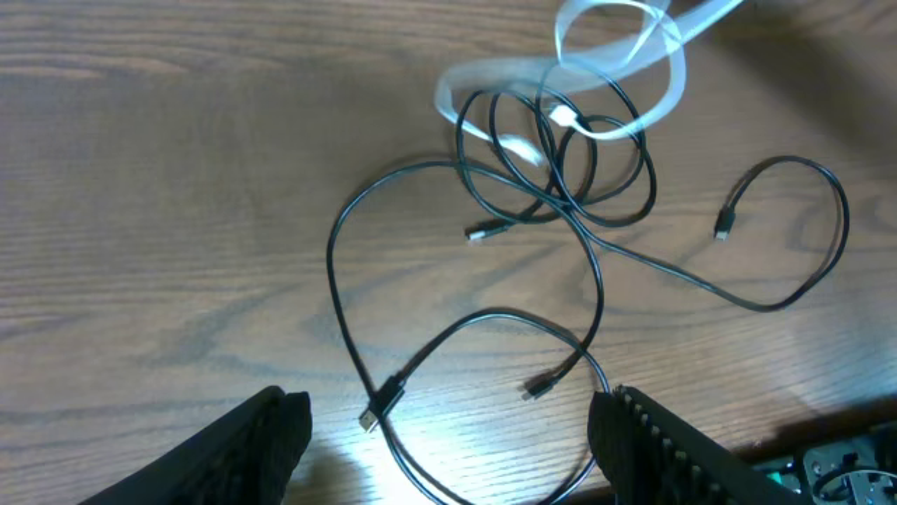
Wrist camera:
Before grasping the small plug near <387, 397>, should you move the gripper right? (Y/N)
N

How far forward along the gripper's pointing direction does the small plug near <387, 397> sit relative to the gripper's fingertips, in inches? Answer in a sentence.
For the fingertips to be even with the small plug near <387, 397>, the arm must advance 7.5 inches.

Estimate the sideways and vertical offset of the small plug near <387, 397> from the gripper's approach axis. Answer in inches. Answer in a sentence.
To center the small plug near <387, 397> on the tool axis, the gripper moves 1.9 inches left and 7.0 inches down.

